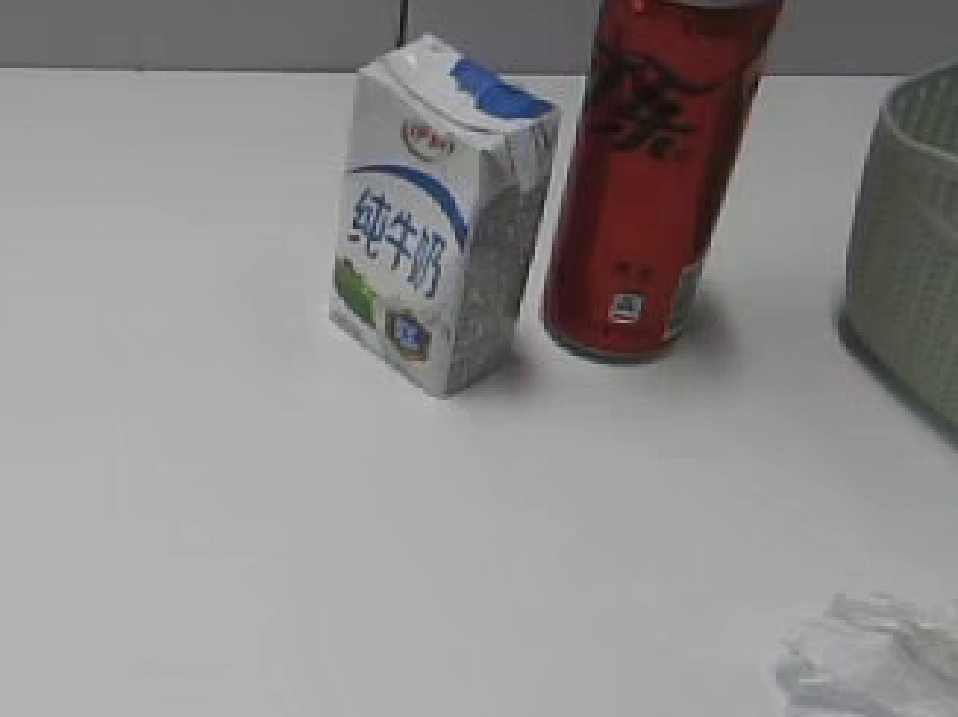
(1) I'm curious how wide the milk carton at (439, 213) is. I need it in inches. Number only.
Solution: 2.7
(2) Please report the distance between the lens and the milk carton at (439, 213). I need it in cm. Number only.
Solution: 46.4
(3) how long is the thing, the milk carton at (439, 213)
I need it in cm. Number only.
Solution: 11.1
